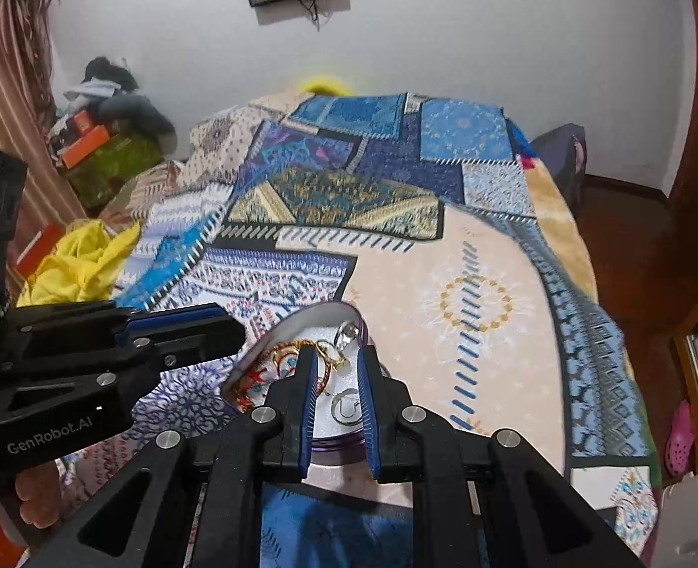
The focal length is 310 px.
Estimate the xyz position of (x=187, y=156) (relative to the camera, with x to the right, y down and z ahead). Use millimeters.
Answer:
(-949, -754, 1539)

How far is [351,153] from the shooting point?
581 millimetres

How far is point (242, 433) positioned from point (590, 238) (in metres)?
1.49

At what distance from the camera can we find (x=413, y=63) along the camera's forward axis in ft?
3.45

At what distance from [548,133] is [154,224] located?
1.50m

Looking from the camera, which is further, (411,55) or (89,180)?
(89,180)

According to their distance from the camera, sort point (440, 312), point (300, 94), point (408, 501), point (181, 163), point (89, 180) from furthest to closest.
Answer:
1. point (89, 180)
2. point (181, 163)
3. point (300, 94)
4. point (440, 312)
5. point (408, 501)

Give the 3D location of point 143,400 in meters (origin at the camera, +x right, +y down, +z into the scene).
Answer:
(-0.159, 0.092, 0.191)

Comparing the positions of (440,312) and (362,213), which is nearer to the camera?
(440,312)

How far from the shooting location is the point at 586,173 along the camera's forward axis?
1.24 meters

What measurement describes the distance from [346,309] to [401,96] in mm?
705

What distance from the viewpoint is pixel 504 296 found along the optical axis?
209 millimetres

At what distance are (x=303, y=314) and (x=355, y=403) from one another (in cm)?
7.2

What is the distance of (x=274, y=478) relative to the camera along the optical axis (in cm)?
6.5

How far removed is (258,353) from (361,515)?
0.383 feet

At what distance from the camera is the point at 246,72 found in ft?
3.79

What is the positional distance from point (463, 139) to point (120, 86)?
172.9cm

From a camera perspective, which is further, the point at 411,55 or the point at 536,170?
the point at 411,55

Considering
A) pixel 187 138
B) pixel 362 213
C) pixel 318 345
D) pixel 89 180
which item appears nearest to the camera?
pixel 318 345

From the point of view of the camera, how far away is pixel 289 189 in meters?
0.34

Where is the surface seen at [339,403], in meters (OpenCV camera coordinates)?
(-0.005, 0.065, 0.160)

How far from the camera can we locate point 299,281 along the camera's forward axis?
269 mm

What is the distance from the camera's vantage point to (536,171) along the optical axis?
0.48 meters
